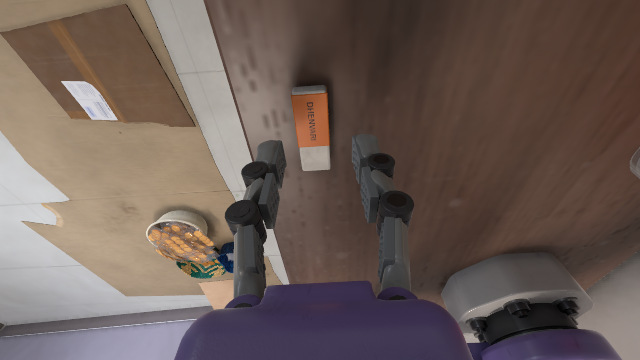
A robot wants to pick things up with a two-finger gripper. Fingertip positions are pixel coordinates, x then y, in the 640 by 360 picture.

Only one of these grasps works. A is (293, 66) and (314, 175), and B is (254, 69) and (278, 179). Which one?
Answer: A

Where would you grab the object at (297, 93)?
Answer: [[282, 130], [344, 126]]

